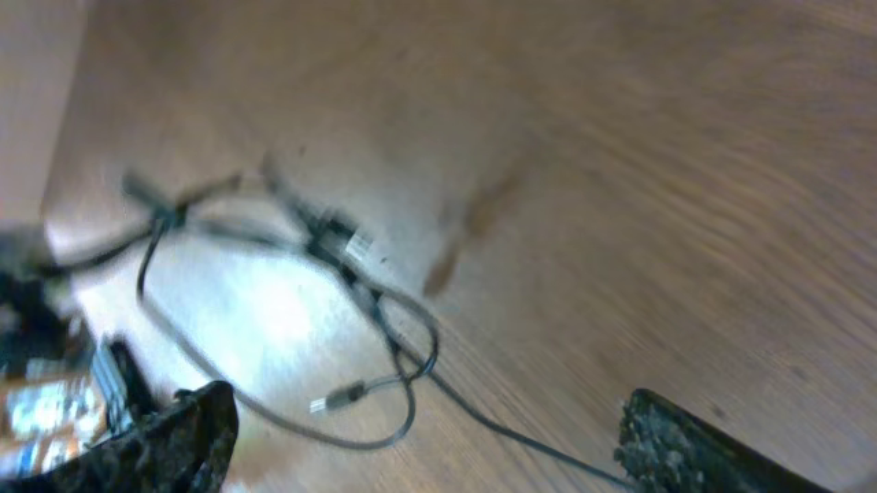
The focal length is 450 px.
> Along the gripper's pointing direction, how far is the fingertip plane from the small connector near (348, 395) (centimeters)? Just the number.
19.2
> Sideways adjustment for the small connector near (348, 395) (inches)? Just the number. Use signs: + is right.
-2.7
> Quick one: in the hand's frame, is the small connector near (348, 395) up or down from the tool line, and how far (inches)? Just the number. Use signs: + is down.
7.0
